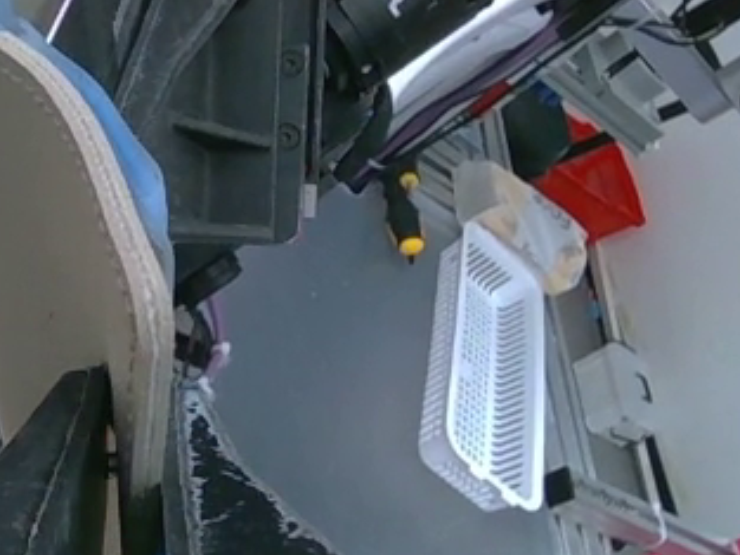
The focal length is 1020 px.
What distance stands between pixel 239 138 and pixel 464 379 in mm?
630

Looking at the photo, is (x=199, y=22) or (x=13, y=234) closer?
(x=13, y=234)

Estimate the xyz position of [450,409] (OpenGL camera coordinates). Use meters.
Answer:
(0.056, -0.099, -0.795)

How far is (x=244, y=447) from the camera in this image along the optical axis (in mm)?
673

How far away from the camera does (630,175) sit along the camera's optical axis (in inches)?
129.55

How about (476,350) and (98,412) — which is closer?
(98,412)

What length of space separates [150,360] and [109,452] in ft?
0.044

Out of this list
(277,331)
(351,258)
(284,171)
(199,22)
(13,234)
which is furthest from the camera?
(351,258)

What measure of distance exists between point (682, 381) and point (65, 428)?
9.800 ft

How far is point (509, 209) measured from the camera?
1.020m

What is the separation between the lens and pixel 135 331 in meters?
0.123

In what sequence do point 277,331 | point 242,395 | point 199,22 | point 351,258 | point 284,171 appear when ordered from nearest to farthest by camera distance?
point 199,22, point 284,171, point 242,395, point 277,331, point 351,258

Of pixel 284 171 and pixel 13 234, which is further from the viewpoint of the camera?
pixel 284 171

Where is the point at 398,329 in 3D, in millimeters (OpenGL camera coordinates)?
(20, -43, -876)

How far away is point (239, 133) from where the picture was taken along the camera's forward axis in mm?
237

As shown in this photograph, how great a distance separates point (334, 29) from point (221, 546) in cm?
26.0

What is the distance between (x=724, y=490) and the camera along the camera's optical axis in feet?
9.093

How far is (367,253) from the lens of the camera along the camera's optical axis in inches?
35.49

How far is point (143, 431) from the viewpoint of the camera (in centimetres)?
12.1

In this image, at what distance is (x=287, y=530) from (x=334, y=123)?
29.6 cm

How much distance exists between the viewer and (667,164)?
324.0 cm

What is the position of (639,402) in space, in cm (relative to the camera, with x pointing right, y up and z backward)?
(70.7, -33.4, -293.5)
